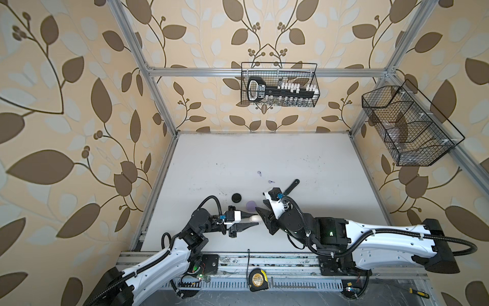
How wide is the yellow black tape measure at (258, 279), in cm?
7.4
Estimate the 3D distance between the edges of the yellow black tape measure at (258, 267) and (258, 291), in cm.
7.3
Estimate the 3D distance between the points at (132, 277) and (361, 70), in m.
1.186
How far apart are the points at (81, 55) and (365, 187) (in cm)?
131.1
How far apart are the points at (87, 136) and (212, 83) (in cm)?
59.2
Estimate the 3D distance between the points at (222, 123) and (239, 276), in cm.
83.2
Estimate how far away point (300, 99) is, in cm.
87.3
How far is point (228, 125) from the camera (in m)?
1.215
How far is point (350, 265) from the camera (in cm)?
63.1
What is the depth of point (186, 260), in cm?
59.3
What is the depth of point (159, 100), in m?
1.055
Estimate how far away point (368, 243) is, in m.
0.453
